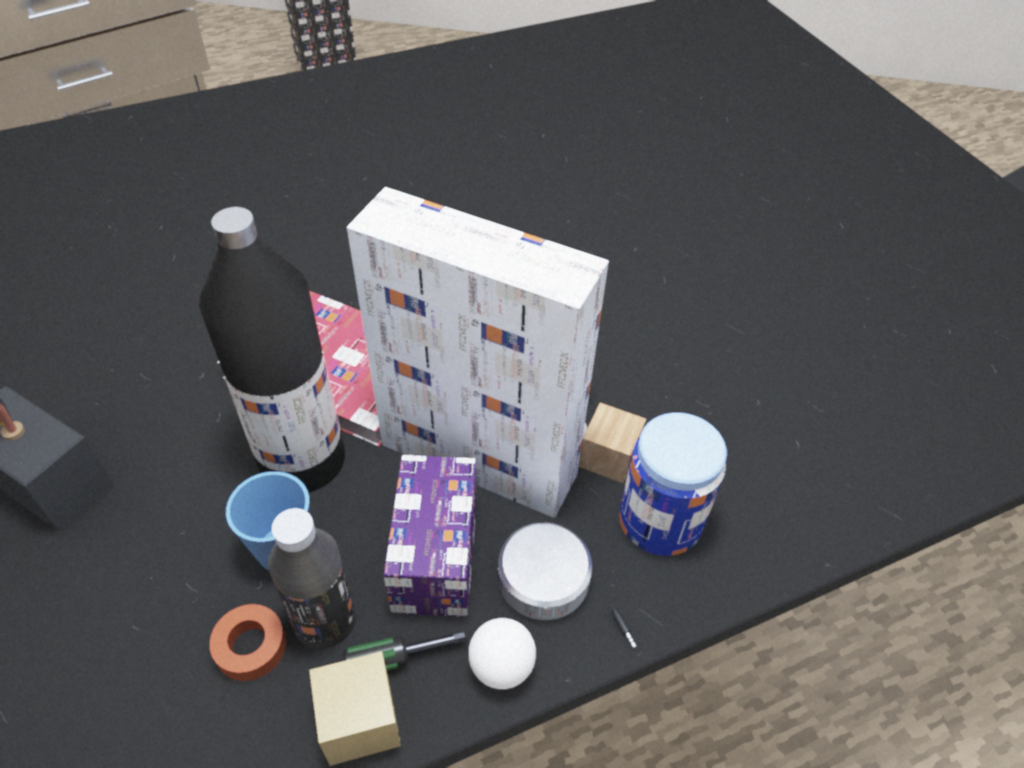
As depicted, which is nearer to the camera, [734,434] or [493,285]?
[493,285]

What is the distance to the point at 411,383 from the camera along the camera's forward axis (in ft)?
2.531

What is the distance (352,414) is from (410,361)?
154 millimetres

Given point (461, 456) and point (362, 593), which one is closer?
point (362, 593)

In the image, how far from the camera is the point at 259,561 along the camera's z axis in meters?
0.772

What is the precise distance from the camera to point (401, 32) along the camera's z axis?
3.095 m

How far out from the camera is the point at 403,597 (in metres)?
0.733

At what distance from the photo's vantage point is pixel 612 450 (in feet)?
2.704

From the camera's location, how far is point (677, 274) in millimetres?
1060

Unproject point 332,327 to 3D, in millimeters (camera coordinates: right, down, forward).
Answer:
(-203, -64, 950)

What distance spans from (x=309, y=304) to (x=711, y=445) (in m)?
0.364

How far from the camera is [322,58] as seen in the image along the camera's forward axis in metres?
2.881

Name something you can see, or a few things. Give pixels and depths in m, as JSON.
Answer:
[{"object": "cube", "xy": [610, 442], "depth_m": 0.827}, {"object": "can", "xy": [544, 571], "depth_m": 0.752}]

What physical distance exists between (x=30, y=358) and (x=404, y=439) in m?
0.453

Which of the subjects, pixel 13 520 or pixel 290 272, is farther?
pixel 13 520

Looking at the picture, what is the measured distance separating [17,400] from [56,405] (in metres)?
0.103

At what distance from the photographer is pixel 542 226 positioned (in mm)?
1114

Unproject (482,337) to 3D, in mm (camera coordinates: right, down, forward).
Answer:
(-24, -38, 677)
